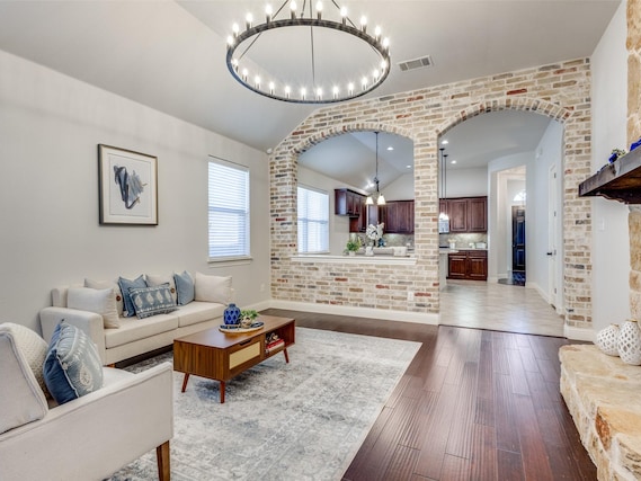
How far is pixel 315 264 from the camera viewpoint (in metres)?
5.88

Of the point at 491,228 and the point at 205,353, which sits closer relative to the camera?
the point at 205,353

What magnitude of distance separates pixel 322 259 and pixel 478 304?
3023mm

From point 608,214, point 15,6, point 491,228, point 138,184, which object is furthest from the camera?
point 491,228

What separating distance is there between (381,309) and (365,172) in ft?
17.4

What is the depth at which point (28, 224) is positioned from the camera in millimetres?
3145

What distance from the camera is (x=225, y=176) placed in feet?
17.8

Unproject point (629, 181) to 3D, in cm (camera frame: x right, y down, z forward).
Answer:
(197, -37, 219)

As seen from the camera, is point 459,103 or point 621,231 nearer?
point 621,231

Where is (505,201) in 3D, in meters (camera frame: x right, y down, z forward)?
(5.64, -1.20, 10.50)

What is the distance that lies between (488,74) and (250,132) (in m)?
3.48

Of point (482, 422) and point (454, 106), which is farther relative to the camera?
point (454, 106)

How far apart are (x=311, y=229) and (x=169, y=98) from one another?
4.56 meters

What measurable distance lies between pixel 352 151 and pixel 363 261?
11.3ft

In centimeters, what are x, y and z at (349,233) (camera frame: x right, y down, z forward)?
(86, -20, 1012)

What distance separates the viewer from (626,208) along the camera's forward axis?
2912 millimetres

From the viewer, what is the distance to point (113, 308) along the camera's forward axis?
10.5 feet

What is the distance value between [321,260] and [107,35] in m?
3.99

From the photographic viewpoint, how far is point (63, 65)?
10.9ft

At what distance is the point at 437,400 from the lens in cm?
267

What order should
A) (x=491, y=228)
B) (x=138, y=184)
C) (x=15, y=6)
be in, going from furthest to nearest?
(x=491, y=228) → (x=138, y=184) → (x=15, y=6)

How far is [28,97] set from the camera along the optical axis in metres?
3.16

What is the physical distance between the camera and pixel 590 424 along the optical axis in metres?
1.89
